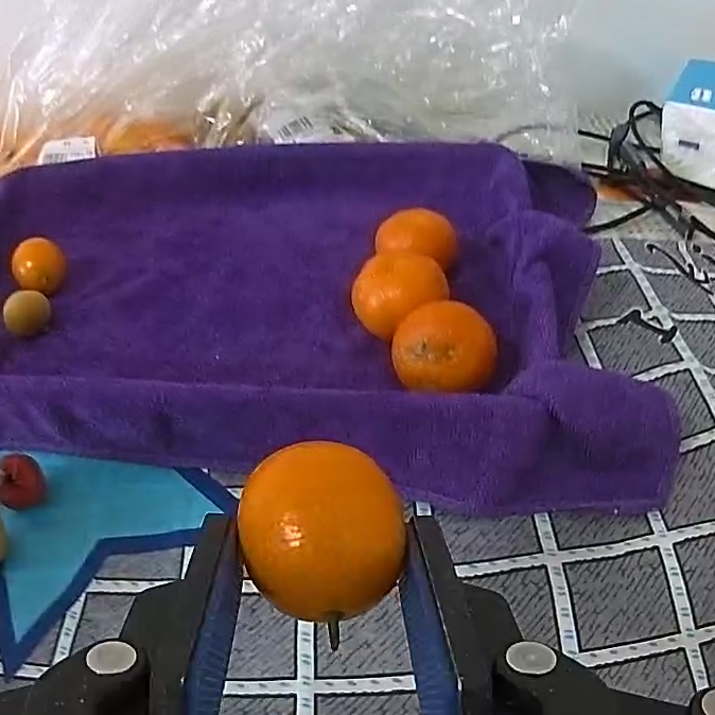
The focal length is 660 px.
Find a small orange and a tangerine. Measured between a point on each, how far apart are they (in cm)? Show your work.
Small orange: at (446, 347), depth ≈ 24.4 cm
Tangerine: at (411, 231), depth ≈ 30.7 cm
Offset in the image plane ≈ 5.7 cm
Depth offset = 30.7 − 24.4 = 6.3 cm
Total distance = √(offset in the image plane² + depth offset²) = √(5.7² + 6.3²) = 8.5 cm
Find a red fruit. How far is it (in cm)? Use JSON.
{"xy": [21, 486], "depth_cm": 24.0}
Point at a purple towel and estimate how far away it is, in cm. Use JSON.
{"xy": [204, 337], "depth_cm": 30.7}
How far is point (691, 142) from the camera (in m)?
0.37
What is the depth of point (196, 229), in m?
0.38
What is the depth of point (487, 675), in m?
0.07
